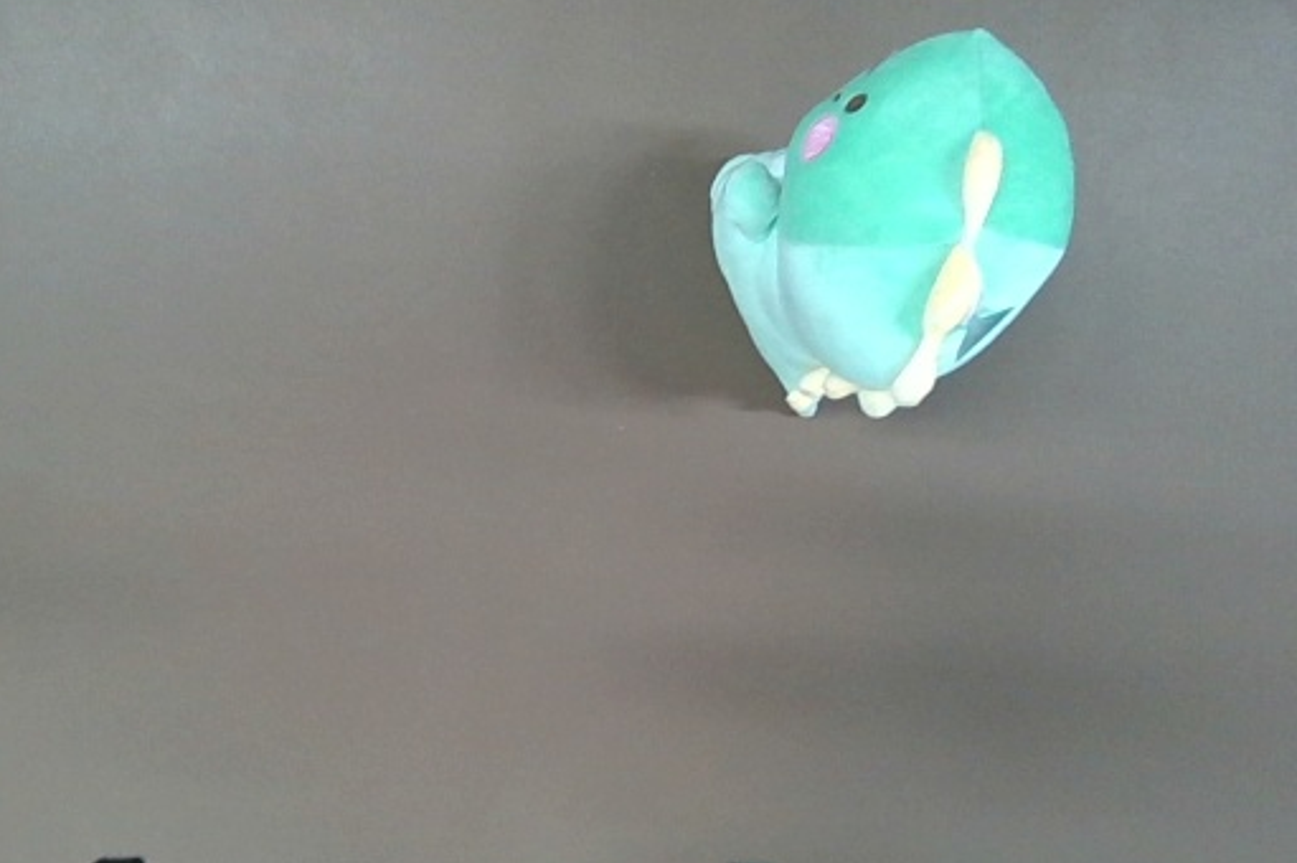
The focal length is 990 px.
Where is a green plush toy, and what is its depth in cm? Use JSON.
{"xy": [887, 242], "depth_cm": 34.4}
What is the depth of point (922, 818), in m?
0.597
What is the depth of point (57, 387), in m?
0.549
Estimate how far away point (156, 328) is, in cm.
53.7
